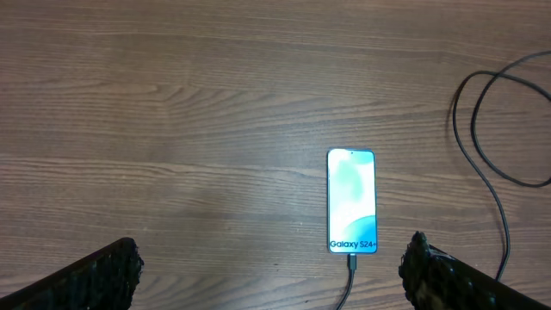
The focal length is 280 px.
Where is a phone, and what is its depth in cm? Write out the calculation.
Position in the image: (350, 163)
Endpoints: (350, 149), (353, 253)
Apparent size = √((353 - 350)² + (253 - 149)²) = 104 px
Real size ≈ 15.8 cm
Depth = focal length · real size / apparent size = 280 · 15.8 / 104 = 42.5 cm
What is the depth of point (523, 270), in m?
0.45
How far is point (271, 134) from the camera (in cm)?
44.6
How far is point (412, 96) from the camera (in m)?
0.48
